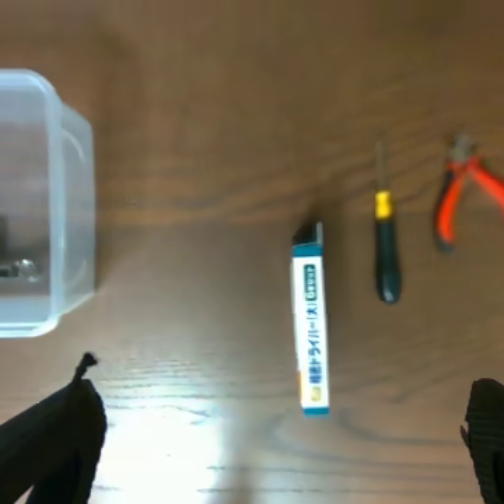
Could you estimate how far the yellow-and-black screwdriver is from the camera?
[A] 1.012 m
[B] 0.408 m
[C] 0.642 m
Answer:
[B] 0.408 m
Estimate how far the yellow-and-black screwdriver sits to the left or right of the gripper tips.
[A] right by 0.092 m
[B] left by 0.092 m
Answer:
[A] right by 0.092 m
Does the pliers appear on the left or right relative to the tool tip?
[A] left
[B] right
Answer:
[B] right
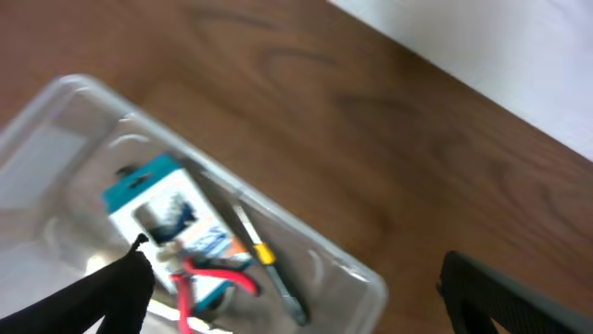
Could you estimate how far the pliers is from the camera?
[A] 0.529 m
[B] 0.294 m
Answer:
[B] 0.294 m
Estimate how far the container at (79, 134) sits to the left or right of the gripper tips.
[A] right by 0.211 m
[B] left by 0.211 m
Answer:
[B] left by 0.211 m
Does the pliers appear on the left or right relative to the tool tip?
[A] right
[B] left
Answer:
[B] left
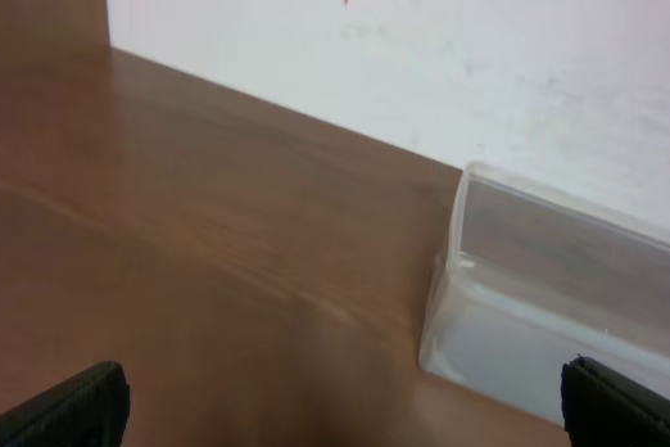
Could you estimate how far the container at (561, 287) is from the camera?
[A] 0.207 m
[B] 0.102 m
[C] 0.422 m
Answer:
[C] 0.422 m
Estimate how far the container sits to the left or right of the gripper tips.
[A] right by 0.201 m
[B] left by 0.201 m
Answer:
[A] right by 0.201 m
